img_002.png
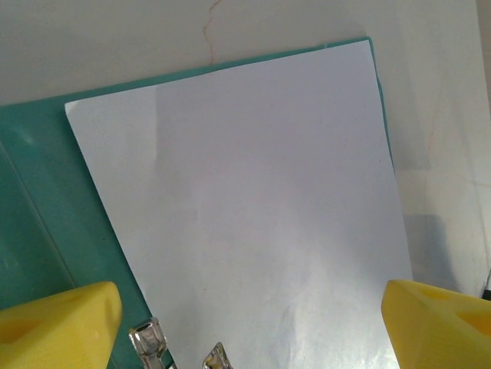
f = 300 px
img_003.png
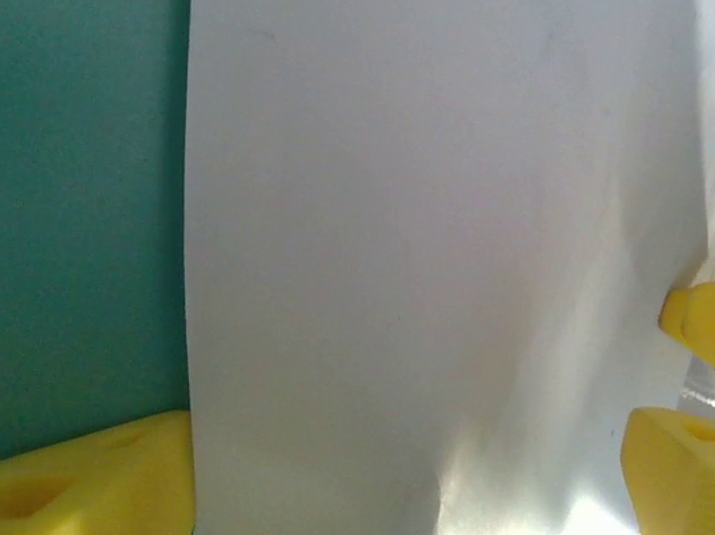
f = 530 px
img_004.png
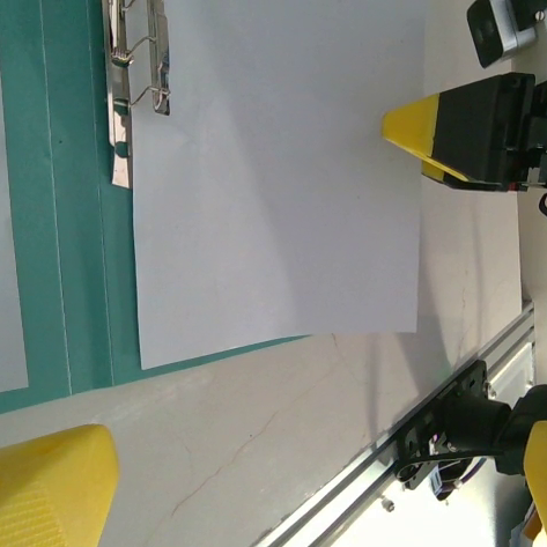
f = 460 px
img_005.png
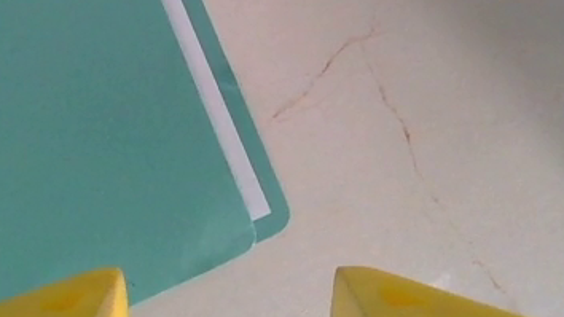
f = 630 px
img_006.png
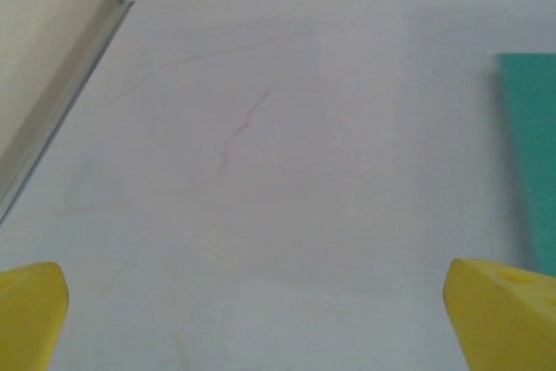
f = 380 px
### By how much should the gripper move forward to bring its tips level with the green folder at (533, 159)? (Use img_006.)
About 0.138 m.

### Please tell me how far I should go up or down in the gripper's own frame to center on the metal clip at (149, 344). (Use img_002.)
0.019 m down.

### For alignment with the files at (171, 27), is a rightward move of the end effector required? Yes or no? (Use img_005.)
No.

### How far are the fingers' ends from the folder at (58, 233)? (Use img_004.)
About 0.185 m.

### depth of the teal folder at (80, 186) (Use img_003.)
About 0.074 m.

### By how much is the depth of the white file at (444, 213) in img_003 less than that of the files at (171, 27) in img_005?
0.076 m.

